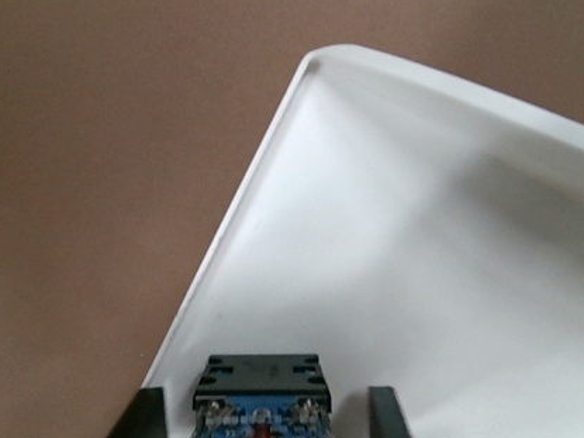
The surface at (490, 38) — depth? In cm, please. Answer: 29.0cm.
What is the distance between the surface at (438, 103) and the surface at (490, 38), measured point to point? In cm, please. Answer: 19.6cm.
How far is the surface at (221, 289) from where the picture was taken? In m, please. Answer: 0.150m.
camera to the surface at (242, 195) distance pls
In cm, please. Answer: 14.8cm.
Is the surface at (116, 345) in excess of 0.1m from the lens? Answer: Yes.
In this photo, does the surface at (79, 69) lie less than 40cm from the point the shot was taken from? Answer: Yes.
